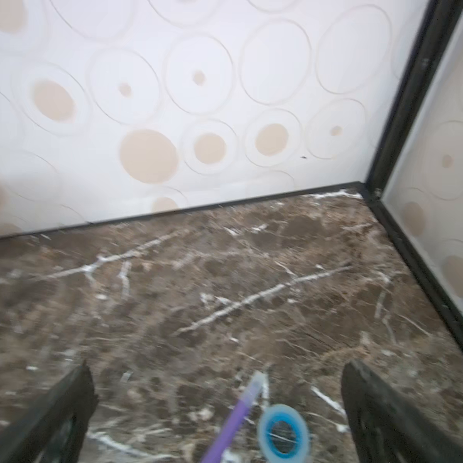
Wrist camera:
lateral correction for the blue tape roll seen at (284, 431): right
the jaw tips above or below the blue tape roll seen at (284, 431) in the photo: above
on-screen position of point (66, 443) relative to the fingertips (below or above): below
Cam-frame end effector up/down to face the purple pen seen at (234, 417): down
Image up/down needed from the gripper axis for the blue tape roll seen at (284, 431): down
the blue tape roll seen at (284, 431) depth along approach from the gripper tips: 4 inches
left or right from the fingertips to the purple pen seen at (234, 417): right
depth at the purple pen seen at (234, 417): 11 inches
